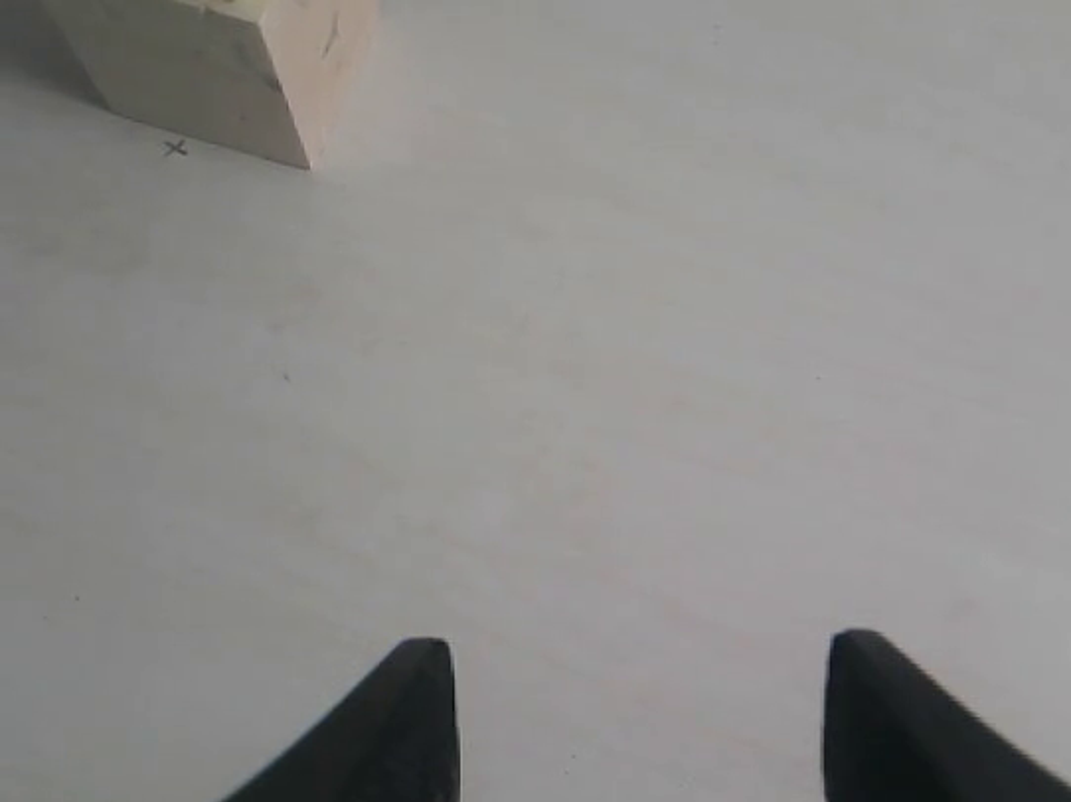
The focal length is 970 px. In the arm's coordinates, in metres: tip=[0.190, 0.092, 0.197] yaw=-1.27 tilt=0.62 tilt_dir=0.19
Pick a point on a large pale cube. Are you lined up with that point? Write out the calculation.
Large pale cube: at (240, 74)
Where the gripper would land, going straight down: (565, 702)
Offset right in the picture ~ -0.118 m
Offset up in the picture ~ 0.203 m
Picture right, in the arm's axes = (cos(yaw), sin(yaw)) = (cos(-1.27), sin(-1.27)) = (0.296, -0.955)
Picture up, in the arm's axes = (-sin(yaw), cos(yaw)) = (0.955, 0.296)
Move = offset right * picture right + offset up * picture up = -0.118 * (0.296, -0.955) + 0.203 * (0.955, 0.296) = (0.159, 0.173) m
Goal = tip + move = (0.190, 0.092) + (0.159, 0.173) = (0.349, 0.265) m
Distance to move = sqrt(0.159**2 + 0.173**2) = 0.235 m
Lined up (within 0.02 m)? 0.235 >= 0.02, so no
